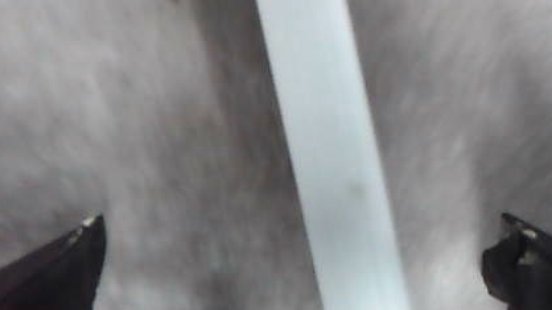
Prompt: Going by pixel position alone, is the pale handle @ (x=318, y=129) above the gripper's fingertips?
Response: yes

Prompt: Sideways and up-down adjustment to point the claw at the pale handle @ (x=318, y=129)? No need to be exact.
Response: 3 mm to the right and 24 mm up

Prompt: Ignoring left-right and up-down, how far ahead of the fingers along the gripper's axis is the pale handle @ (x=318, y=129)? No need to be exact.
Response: 13 mm

